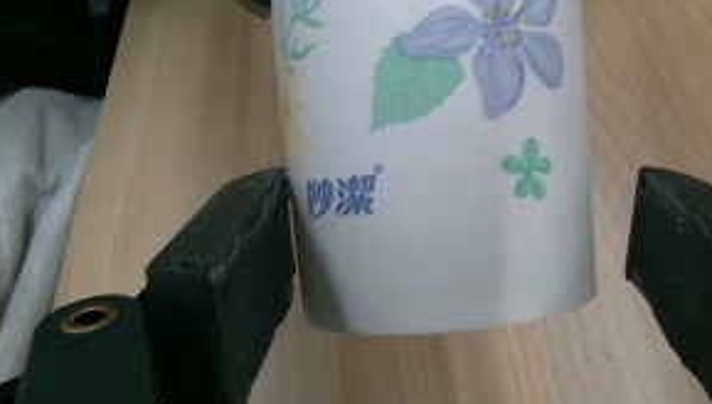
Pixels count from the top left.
Question: what is distance of the surface at [429, 131] to the camera
I need it in mm. Digits only.
Answer: 87

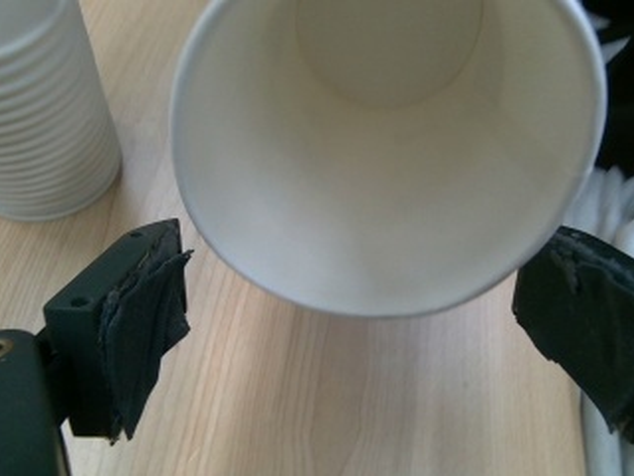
Question: what is distance of the surface at [222, 407] to the camera
I need it in mm. Digits only.
Answer: 182

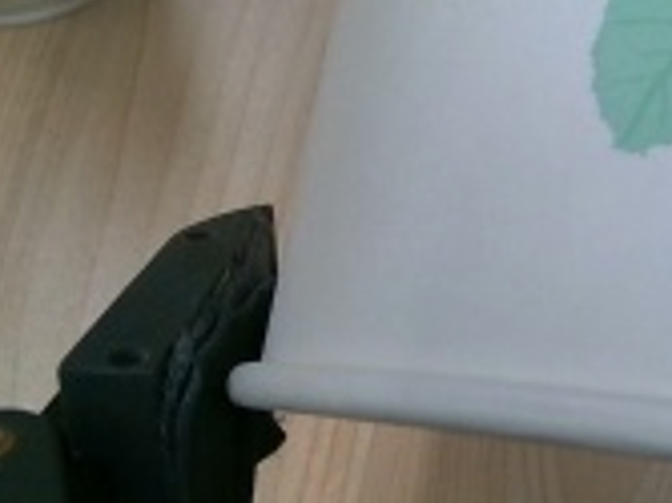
Question: what is distance of the surface at [388, 263] to the camera
I need it in mm. Digits only.
Answer: 69

